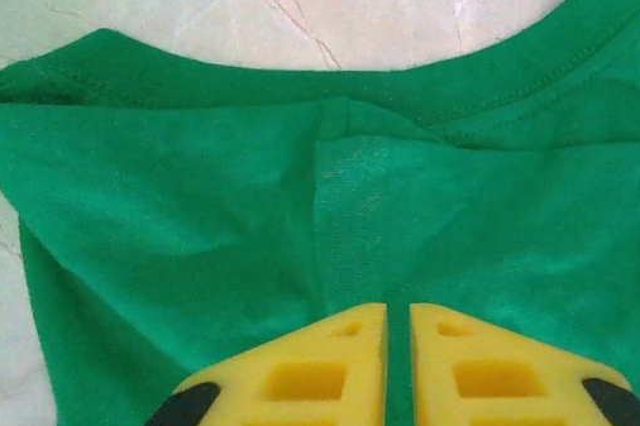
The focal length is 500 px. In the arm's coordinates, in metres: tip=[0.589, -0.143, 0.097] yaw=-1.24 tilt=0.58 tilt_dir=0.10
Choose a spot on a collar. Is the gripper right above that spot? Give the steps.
Collar: pixel (554, 77)
Spot straight below the gripper: (370, 282)
Gap right in the image: about 0.061 m
Gap up in the image: about 0.065 m
Image right, in the arm's axes = (cos(yaw), sin(yaw)) = (cos(-1.24), sin(-1.24)) = (0.325, -0.946)
Image up, in the arm's axes = (-sin(yaw), cos(yaw)) = (0.946, 0.325)
Move = gap right * image right + gap up * image up = 0.061 * (0.325, -0.946) + 0.065 * (0.946, 0.325) = (0.081, -0.037) m
Goal = tip + move = (0.589, -0.143) + (0.081, -0.037) = (0.670, -0.180) m
Length of the move = sqrt(0.081^2 + (-0.037)^2) = 0.089 m
Lined up (within 0.02 m)? 0.089 >= 0.02, so no
